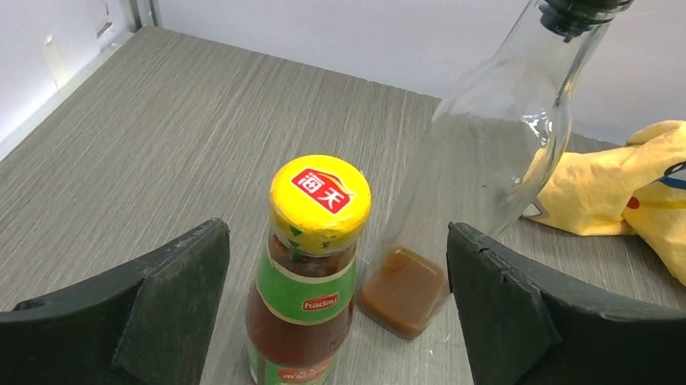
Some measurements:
the yellow-capped bottle @ [303, 287] L/R = left
fingertips → the yellow cap @ [319, 188] = 0.9 inches
depth of the yellow-capped bottle @ [303, 287] = 5.9 inches
